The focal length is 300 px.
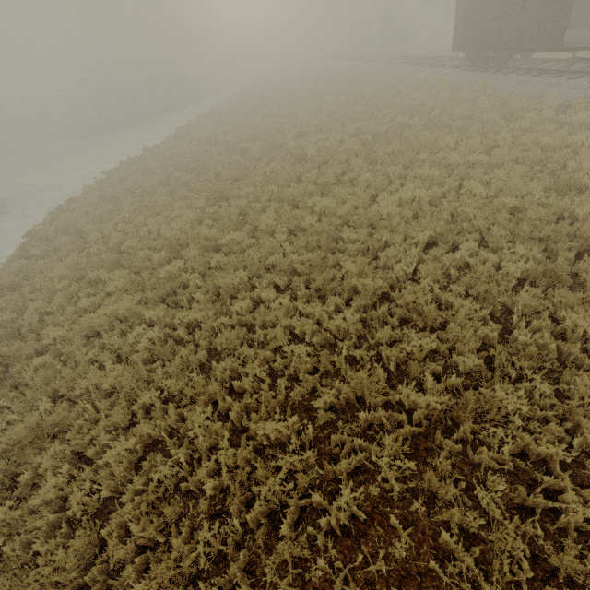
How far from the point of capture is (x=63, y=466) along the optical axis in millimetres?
4781

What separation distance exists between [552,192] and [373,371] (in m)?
7.13

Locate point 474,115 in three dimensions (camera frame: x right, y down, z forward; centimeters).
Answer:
(801, -801, 1317)

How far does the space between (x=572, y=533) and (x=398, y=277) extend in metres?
4.78

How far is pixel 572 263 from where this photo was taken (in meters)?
6.25

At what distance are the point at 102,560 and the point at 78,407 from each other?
2.95 m

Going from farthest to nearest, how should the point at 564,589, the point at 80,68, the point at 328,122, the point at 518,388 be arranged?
1. the point at 80,68
2. the point at 328,122
3. the point at 518,388
4. the point at 564,589

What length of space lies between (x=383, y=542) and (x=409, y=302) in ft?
12.6

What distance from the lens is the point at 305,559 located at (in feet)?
12.2

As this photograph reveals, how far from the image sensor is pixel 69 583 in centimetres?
390

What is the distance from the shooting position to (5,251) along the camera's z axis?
51.0 ft

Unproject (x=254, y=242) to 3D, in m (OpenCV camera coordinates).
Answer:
(-1.35, -1.76, 9.95)

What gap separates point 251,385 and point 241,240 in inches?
205

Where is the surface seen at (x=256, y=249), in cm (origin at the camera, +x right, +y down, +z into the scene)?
(-114, -136, 880)

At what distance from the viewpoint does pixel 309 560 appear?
3.71m

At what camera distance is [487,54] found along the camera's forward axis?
1673cm

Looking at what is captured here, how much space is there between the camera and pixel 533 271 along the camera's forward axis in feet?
19.6

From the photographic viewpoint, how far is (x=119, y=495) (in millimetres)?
4781

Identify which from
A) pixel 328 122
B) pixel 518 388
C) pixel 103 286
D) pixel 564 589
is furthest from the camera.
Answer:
pixel 328 122

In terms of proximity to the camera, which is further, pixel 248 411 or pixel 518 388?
pixel 248 411

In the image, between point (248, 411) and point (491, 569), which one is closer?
point (491, 569)

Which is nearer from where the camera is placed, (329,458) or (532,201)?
(329,458)

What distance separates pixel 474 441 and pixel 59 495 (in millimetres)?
6499
